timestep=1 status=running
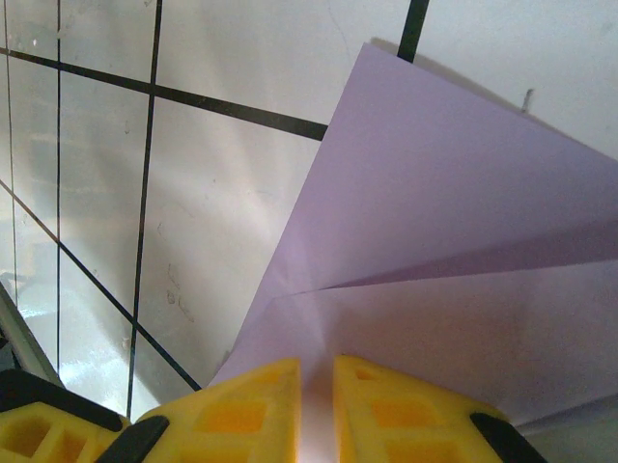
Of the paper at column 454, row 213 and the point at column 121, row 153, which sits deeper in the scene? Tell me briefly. The point at column 121, row 153, I'd say.
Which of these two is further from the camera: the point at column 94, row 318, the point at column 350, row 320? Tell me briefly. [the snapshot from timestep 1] The point at column 94, row 318, by depth.
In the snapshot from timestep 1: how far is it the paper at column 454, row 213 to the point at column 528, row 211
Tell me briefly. Best guess: 0.5 inches.
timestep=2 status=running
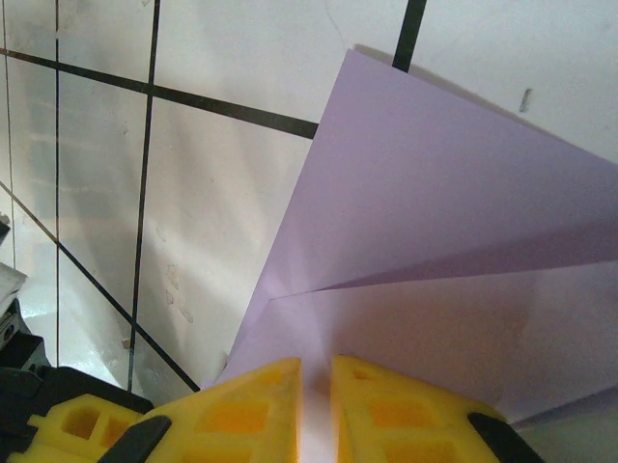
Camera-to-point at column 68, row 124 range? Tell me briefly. About 7.7 inches.
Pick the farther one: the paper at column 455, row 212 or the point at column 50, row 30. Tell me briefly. The point at column 50, row 30 is farther.
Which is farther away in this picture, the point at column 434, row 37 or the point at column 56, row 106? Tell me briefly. The farther one is the point at column 56, row 106.
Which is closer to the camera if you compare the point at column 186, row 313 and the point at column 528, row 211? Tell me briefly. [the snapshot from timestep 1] The point at column 528, row 211 is in front.
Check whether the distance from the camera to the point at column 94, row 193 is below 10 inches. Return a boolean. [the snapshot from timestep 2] True
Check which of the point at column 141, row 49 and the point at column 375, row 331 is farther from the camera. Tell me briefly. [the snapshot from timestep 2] Looks like the point at column 141, row 49.
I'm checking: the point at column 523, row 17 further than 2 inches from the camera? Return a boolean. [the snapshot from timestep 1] True
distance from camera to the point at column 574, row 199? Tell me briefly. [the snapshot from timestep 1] 2.4 inches.
